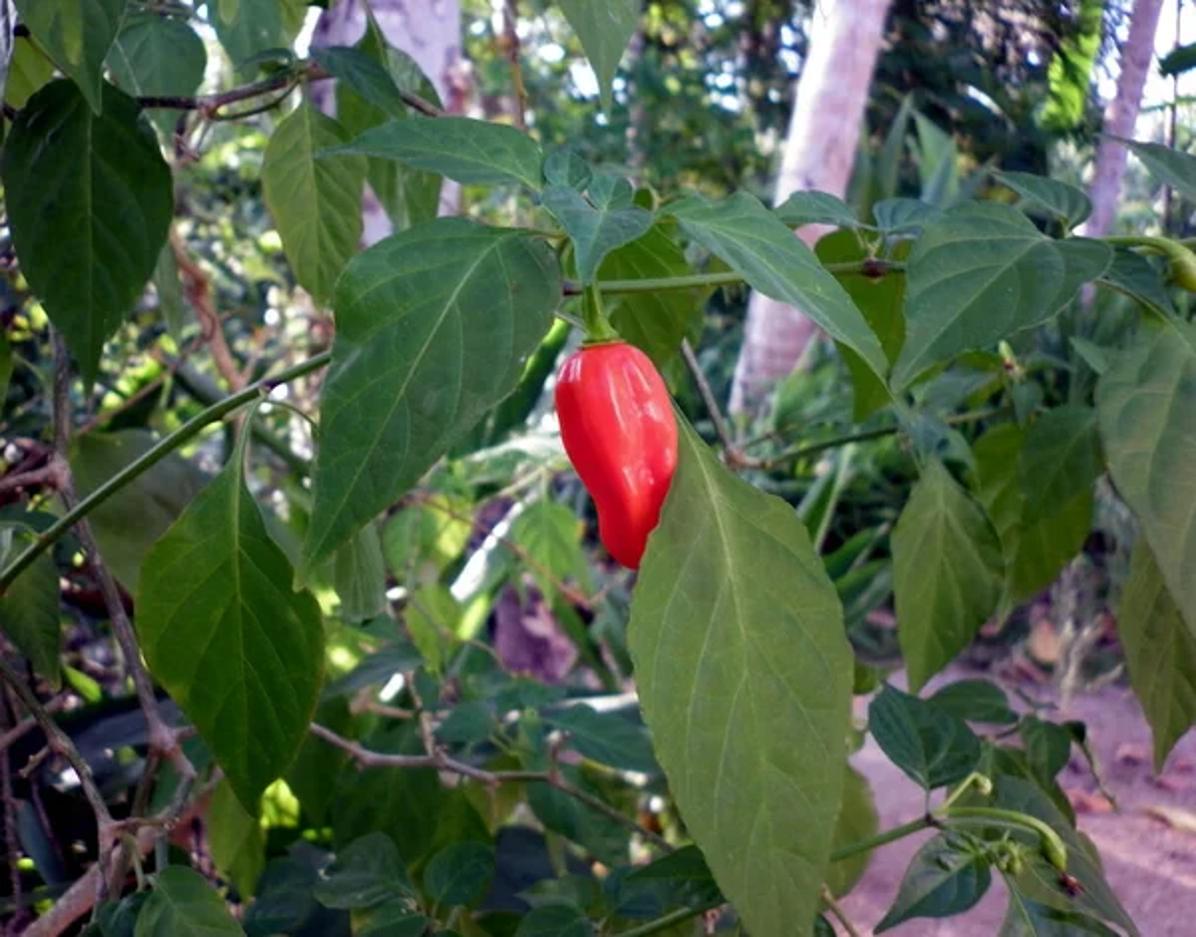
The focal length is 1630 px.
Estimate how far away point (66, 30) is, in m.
0.339
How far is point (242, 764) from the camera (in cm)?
36.2
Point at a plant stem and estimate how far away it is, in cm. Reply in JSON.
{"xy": [884, 838], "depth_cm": 38.2}
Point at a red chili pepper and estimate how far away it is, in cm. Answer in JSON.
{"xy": [618, 441], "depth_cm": 33.7}
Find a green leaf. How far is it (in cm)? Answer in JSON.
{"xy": [234, 634], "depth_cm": 36.4}
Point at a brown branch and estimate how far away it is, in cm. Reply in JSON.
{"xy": [483, 778], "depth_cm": 50.9}
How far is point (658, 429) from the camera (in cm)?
33.8
